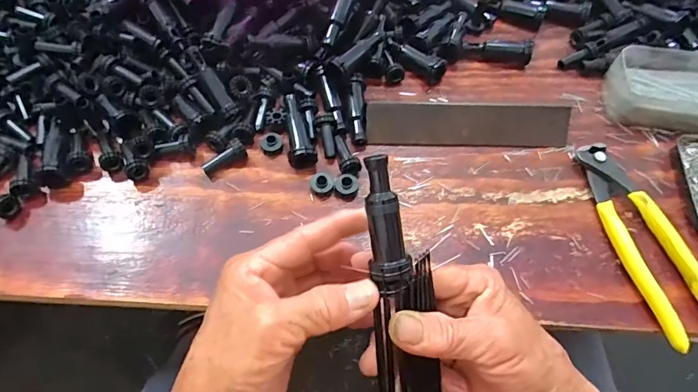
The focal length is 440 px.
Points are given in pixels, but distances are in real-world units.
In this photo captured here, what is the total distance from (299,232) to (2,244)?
0.797 ft

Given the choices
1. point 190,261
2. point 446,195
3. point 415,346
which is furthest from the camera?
point 446,195

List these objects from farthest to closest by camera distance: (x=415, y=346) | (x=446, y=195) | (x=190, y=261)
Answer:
(x=446, y=195), (x=190, y=261), (x=415, y=346)

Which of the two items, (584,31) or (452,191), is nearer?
(452,191)

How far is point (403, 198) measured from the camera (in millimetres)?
365

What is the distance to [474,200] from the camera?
0.365 m

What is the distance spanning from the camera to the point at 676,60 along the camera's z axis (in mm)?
409

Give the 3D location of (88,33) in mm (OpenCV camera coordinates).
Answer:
(-231, -144, 392)

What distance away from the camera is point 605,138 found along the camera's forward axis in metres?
0.402

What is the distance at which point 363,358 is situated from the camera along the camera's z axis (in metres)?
0.251

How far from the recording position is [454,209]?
0.358m

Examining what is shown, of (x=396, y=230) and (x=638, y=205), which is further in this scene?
(x=638, y=205)

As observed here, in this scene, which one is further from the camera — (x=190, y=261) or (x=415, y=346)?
(x=190, y=261)

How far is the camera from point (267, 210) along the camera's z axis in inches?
13.84

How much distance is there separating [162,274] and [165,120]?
0.136 meters

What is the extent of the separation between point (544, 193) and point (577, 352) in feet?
0.673

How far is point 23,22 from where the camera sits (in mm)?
397

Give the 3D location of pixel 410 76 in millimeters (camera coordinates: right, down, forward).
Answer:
(59, -115, 428)

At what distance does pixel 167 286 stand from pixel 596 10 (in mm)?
493

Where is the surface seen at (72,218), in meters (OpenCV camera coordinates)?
(-0.216, 0.018, 0.345)

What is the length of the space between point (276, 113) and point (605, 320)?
0.304m

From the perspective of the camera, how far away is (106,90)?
37.7cm

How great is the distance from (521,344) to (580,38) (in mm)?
351
